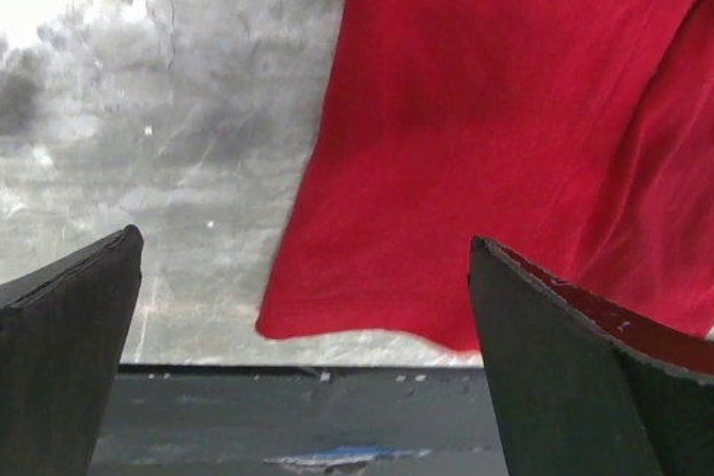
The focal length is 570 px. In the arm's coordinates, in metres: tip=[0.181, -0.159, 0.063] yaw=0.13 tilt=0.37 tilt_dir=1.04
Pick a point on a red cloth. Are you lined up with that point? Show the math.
Red cloth: at (563, 83)
Spot straight below the gripper: (272, 142)
Offset right in the image ≈ 0.099 m
Offset up in the image ≈ 0.017 m
Image right, in the arm's axes = (cos(yaw), sin(yaw)) = (cos(0.13), sin(0.13)) = (0.992, 0.130)
Image up, in the arm's axes = (-sin(yaw), cos(yaw)) = (-0.130, 0.992)
Move = offset right · image right + offset up · image up = 0.099 · (0.992, 0.130) + 0.017 · (-0.130, 0.992) = (0.096, 0.030) m
Target = tip + move = (0.181, -0.159) + (0.096, 0.030) = (0.277, -0.129) m
Distance to move = √(0.096² + 0.030²) = 0.101 m
Lined up (within 0.02 m)? 0.101 ≥ 0.02, so no
